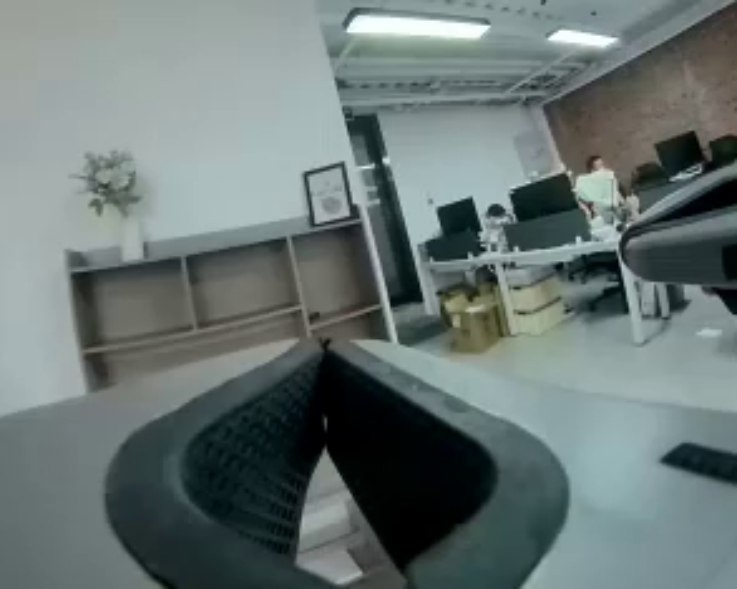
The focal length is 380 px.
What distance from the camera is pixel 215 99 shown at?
2.824ft

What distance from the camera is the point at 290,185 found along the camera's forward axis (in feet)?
3.264

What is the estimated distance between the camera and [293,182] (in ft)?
3.272

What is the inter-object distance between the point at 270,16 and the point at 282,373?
117.9cm

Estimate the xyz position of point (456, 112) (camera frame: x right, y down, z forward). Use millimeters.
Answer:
(843, -1593, 3135)

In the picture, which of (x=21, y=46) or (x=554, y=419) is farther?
(x=21, y=46)

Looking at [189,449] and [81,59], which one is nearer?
[189,449]

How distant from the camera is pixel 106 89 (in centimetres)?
72.6

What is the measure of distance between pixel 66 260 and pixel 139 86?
48.5 cm

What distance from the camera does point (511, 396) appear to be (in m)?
0.086

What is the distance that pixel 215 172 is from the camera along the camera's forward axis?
2.934 feet

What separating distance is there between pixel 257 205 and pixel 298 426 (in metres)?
0.935

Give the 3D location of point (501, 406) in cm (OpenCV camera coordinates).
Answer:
(2.8, 2.5, 8.5)

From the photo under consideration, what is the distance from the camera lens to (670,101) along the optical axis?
112.26 inches

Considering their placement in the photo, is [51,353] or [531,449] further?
[51,353]

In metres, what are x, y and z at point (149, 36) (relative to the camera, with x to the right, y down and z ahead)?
(-0.592, -0.658, 0.744)

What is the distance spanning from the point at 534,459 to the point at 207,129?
101.9cm

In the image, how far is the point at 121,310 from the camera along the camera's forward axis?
2.900 feet

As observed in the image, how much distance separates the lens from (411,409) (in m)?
0.088

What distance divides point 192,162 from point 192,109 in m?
0.147

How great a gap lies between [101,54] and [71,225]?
1.522 feet
